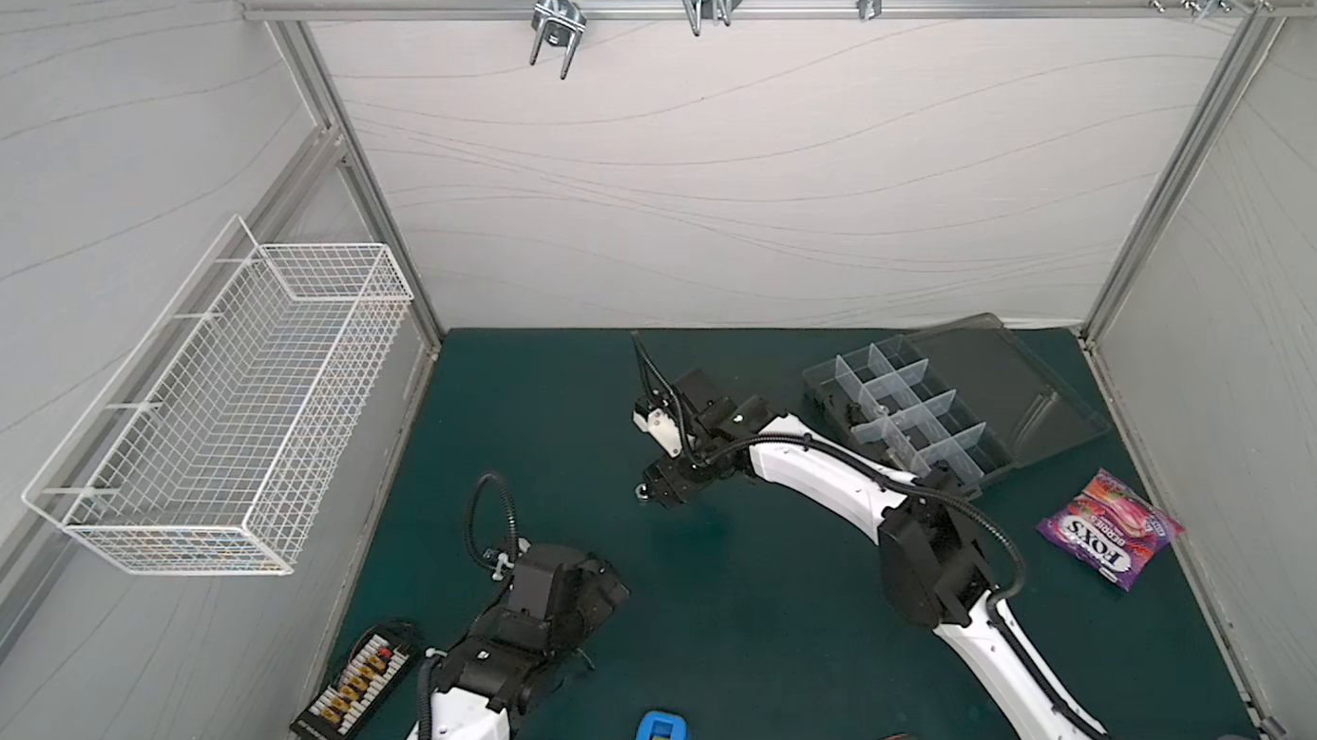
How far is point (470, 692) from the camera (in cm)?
56.2
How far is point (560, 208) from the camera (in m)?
1.07
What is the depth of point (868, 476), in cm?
66.6
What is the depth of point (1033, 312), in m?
1.26
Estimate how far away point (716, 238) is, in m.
1.13
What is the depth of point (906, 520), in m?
0.62
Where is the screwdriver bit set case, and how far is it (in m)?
(380, 652), 0.865 m
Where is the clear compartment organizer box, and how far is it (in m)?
(970, 400), 1.099 m
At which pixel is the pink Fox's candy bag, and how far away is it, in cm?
(1114, 530), 96.6 cm
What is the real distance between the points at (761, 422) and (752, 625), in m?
0.30
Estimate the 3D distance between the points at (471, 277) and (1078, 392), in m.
1.03
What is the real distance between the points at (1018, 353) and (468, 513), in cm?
95.0
